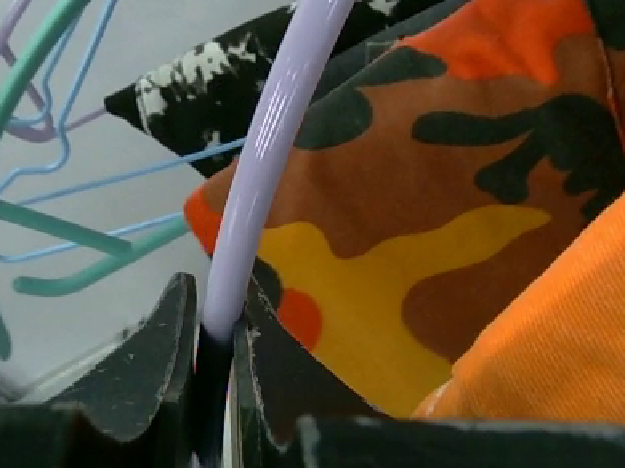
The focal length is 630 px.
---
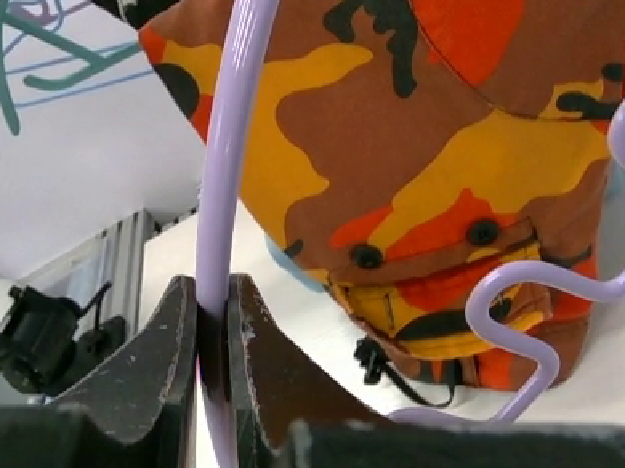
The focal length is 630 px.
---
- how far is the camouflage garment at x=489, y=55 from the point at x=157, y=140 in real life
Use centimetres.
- Roughly 61.1 cm.
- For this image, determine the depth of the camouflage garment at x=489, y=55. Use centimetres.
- 31.9 cm, roughly.
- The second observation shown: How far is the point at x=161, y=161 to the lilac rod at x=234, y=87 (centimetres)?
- About 79.1 cm.
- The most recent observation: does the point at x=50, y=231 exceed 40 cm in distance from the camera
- yes
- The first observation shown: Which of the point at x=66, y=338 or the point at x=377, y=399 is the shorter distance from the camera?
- The point at x=377, y=399, by the look of it.
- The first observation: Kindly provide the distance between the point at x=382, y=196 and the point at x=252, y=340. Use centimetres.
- Around 12.1 cm.
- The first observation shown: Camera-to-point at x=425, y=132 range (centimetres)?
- It's 20.3 cm away.
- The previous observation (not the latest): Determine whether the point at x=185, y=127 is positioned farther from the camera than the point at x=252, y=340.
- yes
